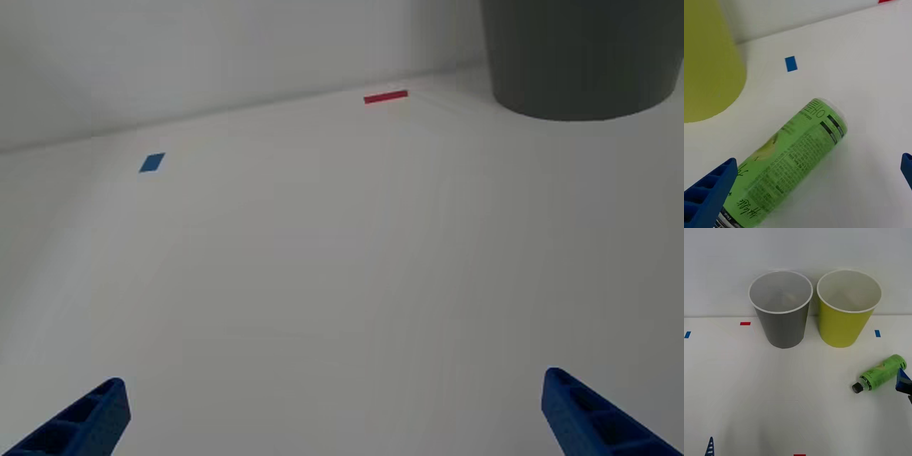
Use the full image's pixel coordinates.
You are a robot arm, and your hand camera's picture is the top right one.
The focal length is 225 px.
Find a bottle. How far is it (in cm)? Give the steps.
Position in the image: (789, 162)
Endpoints: (746, 159), (784, 198)
Span in the image = √((784 - 746)² + (198 - 159)²) = 54 px
Actual span ≈ 6.0 cm
Depth = focal length · actual span / span in the image = 225 · 6.0 / 54 = 25.0 cm
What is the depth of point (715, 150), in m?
0.33
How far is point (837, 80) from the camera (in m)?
0.38
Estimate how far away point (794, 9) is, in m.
0.46
